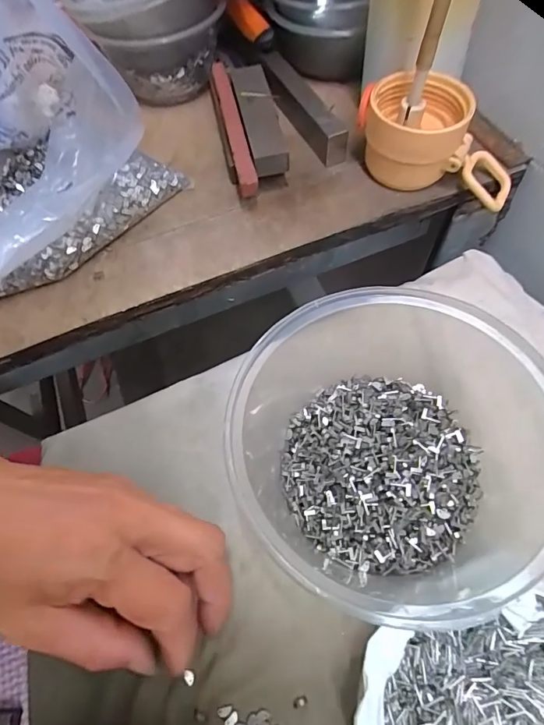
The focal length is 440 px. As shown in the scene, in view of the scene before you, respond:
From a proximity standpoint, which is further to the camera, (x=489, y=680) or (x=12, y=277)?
(x=12, y=277)

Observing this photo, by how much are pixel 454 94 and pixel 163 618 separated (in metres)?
0.339

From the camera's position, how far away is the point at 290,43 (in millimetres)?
336

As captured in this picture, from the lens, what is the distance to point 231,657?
202 millimetres

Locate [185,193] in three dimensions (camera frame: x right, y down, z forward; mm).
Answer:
(-63, -123, 320)

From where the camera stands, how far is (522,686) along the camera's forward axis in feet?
0.608

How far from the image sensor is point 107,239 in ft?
0.969

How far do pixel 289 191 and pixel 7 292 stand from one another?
0.202 meters

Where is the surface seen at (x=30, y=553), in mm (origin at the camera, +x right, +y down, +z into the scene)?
(-85, 68, 155)

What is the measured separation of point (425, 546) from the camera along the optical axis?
21.1 cm

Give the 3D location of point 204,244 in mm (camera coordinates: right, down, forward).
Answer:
(-45, -80, 295)

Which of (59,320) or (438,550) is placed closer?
(438,550)

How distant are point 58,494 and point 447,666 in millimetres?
182

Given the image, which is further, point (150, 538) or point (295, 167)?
point (295, 167)

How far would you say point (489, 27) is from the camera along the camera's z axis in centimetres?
30.4

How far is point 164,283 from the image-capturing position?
28.0cm

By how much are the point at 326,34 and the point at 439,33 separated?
11.6 centimetres

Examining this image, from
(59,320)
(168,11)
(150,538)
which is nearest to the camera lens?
(150,538)

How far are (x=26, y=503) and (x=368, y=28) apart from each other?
36.2cm

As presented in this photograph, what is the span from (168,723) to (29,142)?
1.226 feet

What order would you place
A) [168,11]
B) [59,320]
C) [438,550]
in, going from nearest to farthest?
[438,550], [59,320], [168,11]

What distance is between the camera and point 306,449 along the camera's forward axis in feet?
0.790

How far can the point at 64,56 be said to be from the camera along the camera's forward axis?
0.273m
